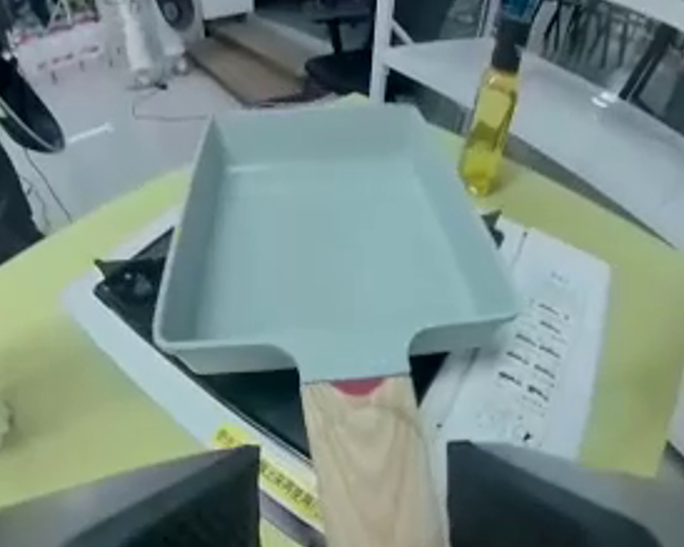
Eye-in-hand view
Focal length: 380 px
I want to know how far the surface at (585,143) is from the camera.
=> approximately 85.3 centimeters
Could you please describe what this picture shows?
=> A rectangular, pale blue-green pan with a wooden handle sits over a portable stove on a yellow-green table, with a bottle of yellow liquid behind it and a gripper's dark jaws in the foreground.
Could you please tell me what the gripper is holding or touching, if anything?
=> The jaws are on either side of the pan's wooden handle, but I can't tell whether they are touching it.
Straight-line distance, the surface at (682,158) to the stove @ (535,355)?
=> approximately 112.3 centimeters
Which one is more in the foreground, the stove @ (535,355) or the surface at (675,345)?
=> the stove @ (535,355)
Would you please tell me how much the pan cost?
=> Sorry, I can't tell from the photo.
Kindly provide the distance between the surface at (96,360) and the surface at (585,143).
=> approximately 109.7 centimeters
